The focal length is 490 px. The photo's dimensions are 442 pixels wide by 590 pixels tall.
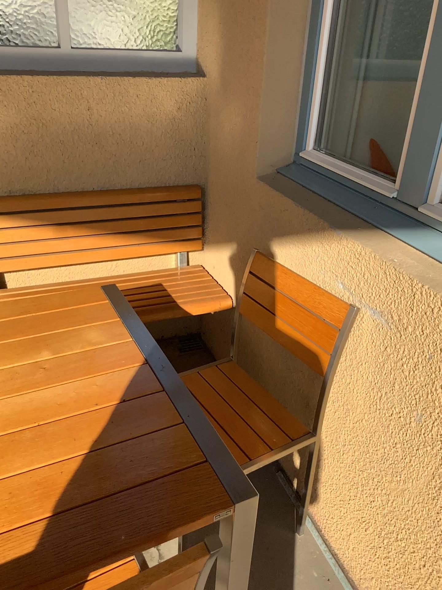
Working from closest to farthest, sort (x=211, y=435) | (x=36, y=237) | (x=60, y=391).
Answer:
(x=211, y=435), (x=60, y=391), (x=36, y=237)

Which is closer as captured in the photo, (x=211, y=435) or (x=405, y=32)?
(x=211, y=435)

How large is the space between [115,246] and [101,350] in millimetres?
1053

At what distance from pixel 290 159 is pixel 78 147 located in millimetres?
889

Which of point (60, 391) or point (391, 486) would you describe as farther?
point (391, 486)

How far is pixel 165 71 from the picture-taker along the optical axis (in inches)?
80.9

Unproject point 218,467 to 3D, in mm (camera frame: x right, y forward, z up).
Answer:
(-6, 929, -329)

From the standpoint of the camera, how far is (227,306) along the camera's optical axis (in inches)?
81.1

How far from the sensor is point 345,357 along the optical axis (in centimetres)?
137

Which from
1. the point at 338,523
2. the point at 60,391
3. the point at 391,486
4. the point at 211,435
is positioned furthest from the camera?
the point at 338,523

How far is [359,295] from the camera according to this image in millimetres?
1287

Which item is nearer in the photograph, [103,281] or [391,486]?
[391,486]

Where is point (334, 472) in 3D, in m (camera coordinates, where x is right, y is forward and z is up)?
(0.35, 1.52, -0.55)

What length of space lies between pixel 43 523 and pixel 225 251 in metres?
1.49

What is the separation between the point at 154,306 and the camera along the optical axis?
2012 millimetres

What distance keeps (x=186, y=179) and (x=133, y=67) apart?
0.52m

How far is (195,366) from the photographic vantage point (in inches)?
93.8

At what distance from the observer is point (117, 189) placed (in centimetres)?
218

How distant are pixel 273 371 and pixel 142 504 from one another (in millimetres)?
1048

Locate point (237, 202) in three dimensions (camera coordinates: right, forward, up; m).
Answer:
(0.06, 1.96, 0.36)

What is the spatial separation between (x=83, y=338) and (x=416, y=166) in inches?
37.4

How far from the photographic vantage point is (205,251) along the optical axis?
2348 millimetres

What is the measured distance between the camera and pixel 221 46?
1935 mm
